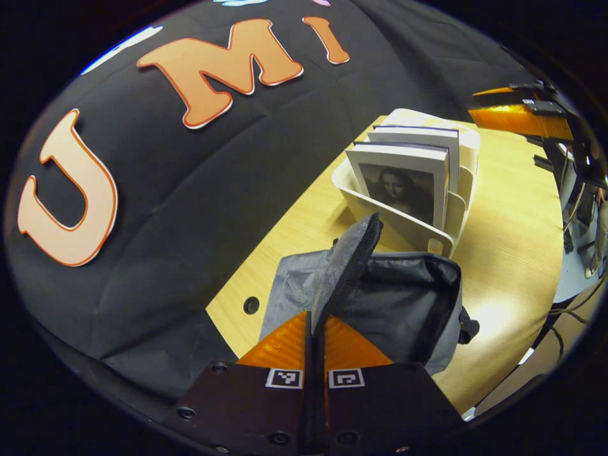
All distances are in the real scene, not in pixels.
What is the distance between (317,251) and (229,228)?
243 mm

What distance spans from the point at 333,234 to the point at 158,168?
0.452m

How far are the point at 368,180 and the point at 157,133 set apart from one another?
1.367ft

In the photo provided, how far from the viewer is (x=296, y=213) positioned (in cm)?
63.3

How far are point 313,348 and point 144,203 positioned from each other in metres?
0.425

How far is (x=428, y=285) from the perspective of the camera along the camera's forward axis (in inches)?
11.29

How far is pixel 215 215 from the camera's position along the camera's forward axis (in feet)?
1.528

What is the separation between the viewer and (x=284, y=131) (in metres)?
0.485

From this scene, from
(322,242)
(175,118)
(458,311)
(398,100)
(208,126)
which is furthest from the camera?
(398,100)

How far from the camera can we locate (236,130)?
391mm

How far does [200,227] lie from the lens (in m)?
0.448

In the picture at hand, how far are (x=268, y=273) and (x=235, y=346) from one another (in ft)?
0.857

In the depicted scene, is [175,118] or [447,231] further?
[447,231]

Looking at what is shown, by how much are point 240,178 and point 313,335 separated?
453mm

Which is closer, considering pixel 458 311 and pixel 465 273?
pixel 458 311

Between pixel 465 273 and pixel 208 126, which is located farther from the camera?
pixel 208 126

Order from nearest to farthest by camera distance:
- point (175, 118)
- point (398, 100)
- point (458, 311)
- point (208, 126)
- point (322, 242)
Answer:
1. point (458, 311)
2. point (175, 118)
3. point (208, 126)
4. point (322, 242)
5. point (398, 100)

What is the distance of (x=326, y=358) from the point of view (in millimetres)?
80

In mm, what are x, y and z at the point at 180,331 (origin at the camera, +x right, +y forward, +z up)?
(-417, 495, -387)

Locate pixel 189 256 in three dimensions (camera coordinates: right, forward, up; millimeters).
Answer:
(-297, 456, -82)

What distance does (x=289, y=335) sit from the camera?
103 millimetres

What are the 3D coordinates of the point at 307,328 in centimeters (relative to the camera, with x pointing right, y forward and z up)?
(0.2, 11.3, -7.2)

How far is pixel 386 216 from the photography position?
0.323 metres
